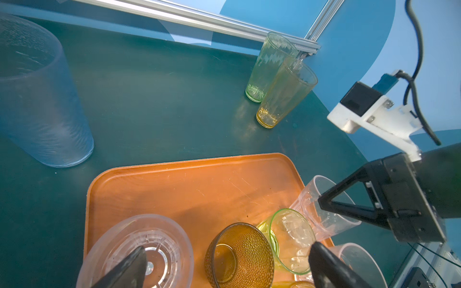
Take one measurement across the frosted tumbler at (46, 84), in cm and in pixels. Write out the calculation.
Actual span ~ 14.4 cm
Opposite edges: (46, 30), (46, 164)
Span in pixels = 164 - 30 = 134 px
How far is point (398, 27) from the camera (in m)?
0.474
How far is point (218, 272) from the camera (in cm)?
22.4
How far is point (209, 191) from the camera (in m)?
0.278
